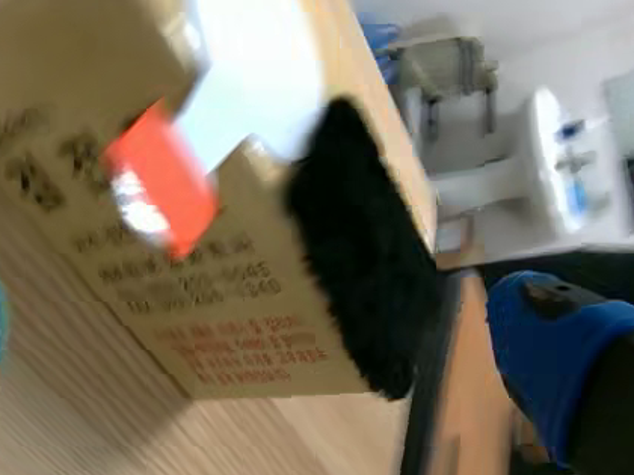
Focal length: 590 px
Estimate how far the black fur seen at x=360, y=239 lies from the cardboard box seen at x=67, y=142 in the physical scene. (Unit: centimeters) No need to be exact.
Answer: The straight-line distance between the cardboard box seen at x=67, y=142 and the black fur seen at x=360, y=239 is 10 cm.
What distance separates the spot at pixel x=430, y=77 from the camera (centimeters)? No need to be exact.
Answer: The spot at pixel x=430, y=77 is at a depth of 234 cm.
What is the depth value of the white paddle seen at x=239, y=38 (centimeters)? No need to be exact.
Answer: The distance from the camera to the white paddle seen at x=239, y=38 is 18 cm.
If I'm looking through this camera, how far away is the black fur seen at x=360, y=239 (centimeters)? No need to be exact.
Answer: Relative to the camera, the black fur seen at x=360, y=239 sits at a depth of 21 cm.
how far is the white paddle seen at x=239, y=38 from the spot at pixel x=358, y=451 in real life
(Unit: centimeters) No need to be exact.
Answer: The estimated distance from the white paddle seen at x=239, y=38 to the spot at pixel x=358, y=451 is 33 cm.
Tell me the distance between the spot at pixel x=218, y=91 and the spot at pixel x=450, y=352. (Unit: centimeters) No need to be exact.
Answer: distance from the spot at pixel x=218, y=91 to the spot at pixel x=450, y=352 is roughly 53 cm
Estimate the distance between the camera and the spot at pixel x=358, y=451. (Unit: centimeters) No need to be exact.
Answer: The spot at pixel x=358, y=451 sits 42 cm from the camera.
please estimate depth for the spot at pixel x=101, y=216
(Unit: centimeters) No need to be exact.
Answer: In this image, the depth of the spot at pixel x=101, y=216 is roughly 20 cm.
